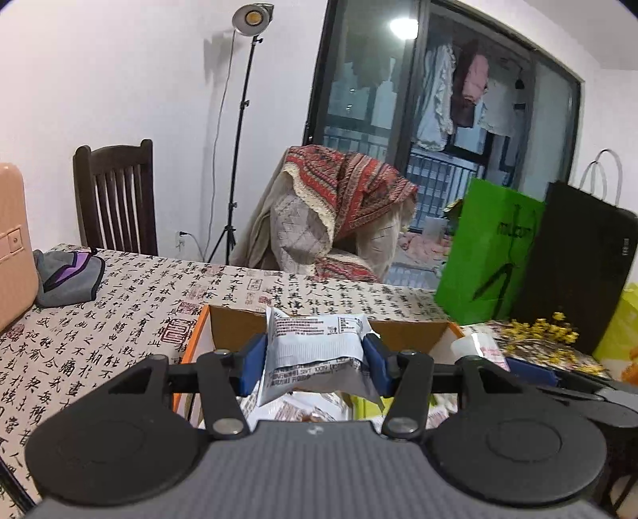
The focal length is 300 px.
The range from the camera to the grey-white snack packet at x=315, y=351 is 13.2 centimeters.
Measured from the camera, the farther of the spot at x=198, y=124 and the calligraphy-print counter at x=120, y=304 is the spot at x=198, y=124.
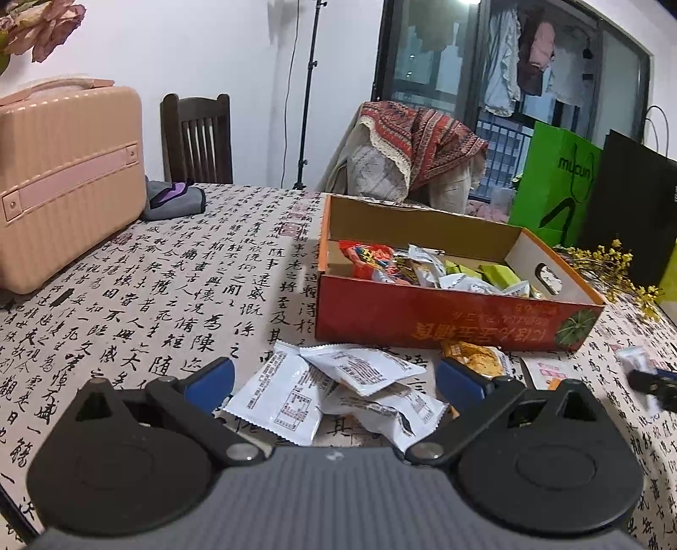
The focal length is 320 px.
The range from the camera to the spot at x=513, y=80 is 189.9 centimeters.
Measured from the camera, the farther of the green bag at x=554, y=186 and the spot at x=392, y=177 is the spot at x=392, y=177.
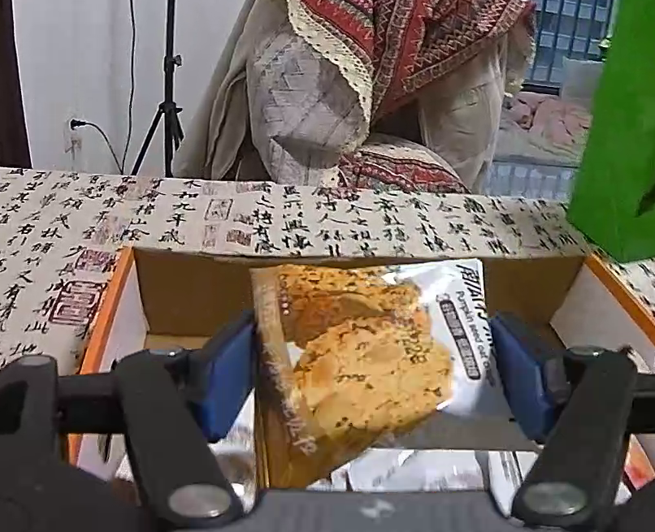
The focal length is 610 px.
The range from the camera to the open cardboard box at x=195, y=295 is 40.5 centimeters.
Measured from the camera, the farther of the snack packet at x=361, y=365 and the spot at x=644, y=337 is the spot at x=644, y=337.
